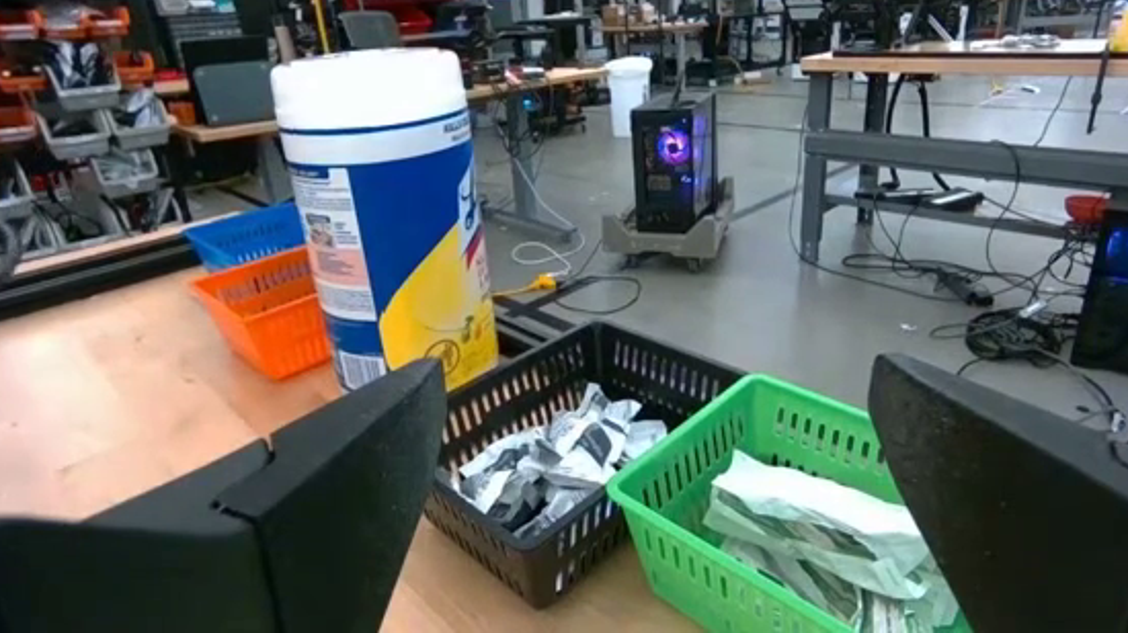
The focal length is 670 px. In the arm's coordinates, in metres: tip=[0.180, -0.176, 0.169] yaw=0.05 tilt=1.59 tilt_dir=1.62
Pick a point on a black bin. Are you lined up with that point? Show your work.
Black bin: at (651, 373)
Where the gripper would land if lowered vertically: below the image
Error right in the image ≈ 0.013 m
Error up in the image ≈ 0.238 m
Image right, in the arm's axes = (cos(yaw), sin(yaw)) = (cos(0.05), sin(0.05)) = (0.999, 0.050)
Image up, in the arm's axes = (-sin(yaw), cos(yaw)) = (-0.050, 0.999)
Move = error right × image right + error up × image up = 0.013 × (0.999, 0.050) + 0.238 × (-0.050, 0.999) = (0.001, 0.238) m
Target = tip + move = (0.180, -0.176) + (0.001, 0.238) = (0.181, 0.062) m
Distance to move = √(0.001² + 0.238²) = 0.238 m
Lined up (within 0.02 m)? 0.238 ≥ 0.02, so no
